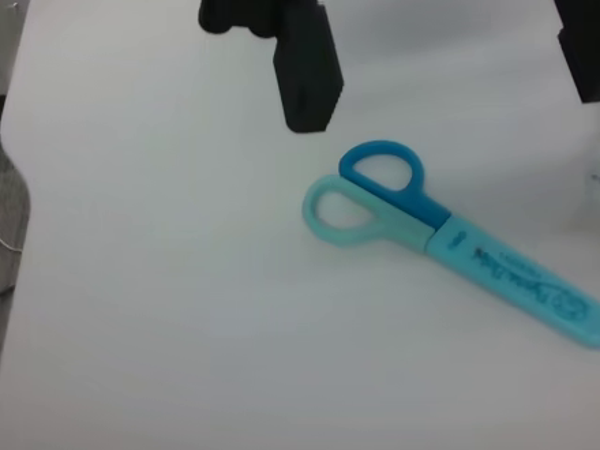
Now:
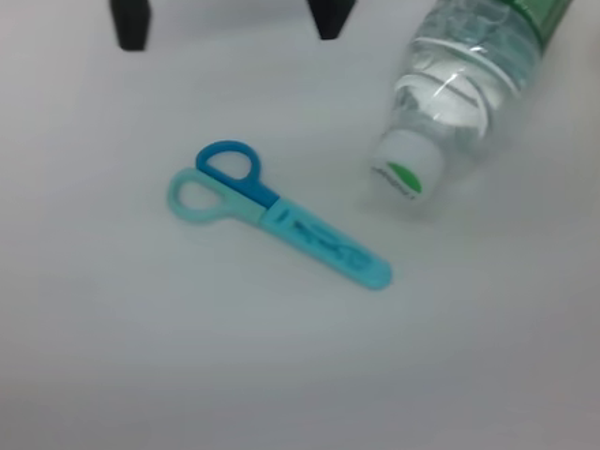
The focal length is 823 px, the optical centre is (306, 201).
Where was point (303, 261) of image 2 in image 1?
[487, 302]
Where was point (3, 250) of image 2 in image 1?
[101, 275]
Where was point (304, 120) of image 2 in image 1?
[479, 115]
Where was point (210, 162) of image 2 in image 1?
[358, 168]
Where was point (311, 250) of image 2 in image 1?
[500, 288]
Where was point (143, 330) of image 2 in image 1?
[273, 389]
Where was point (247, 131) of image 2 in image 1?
[404, 129]
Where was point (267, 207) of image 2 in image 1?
[436, 228]
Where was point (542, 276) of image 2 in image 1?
out of view
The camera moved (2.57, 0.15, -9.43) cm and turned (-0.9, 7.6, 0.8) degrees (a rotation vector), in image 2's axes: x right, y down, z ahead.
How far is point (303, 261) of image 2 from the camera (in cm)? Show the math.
Same point in image 1: (487, 302)
Lens distortion: small
Corrected for the turn = (487, 302) rotated by (0.9, -7.6, -0.8) degrees = (376, 285)
Shift in x = 376 - 303 = 73 px
Pixels from centre = 376 - 306 = 70 px
Depth = (focal length * move right - pixels from centre * move ahead) / shift = (823 * 2.57 - 70 * (-9.43)) / 73 = (2115.11 - (-660.1)) / 73 = 2775.21 / 73 = 38.0 cm
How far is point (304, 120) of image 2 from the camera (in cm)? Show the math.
Same point in image 1: (479, 115)
Lens distortion: small
Corrected for the turn = (479, 115) rotated by (0.9, -7.6, -0.8) degrees = (366, 102)
Shift in x = 366 - 304 = 62 px
Pixels from centre = 366 - 306 = 60 px
Depth = (focal length * move right - pixels from centre * move ahead) / shift = (823 * 2.57 - 60 * (-9.43)) / 62 = (2115.11 - (-565.8)) / 62 = 2680.91 / 62 = 43.2 cm
